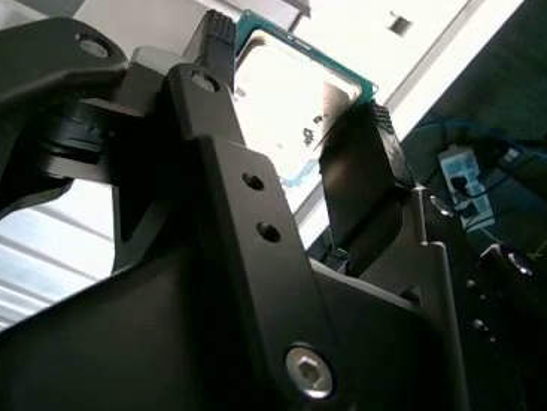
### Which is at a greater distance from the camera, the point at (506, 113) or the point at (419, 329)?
the point at (506, 113)

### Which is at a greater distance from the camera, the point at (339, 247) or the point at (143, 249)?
the point at (339, 247)

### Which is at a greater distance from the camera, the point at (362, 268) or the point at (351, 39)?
the point at (351, 39)

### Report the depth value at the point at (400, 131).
31.6 centimeters

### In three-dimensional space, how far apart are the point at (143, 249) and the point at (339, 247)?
5.4 centimeters

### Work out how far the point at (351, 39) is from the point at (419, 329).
21.4 centimeters

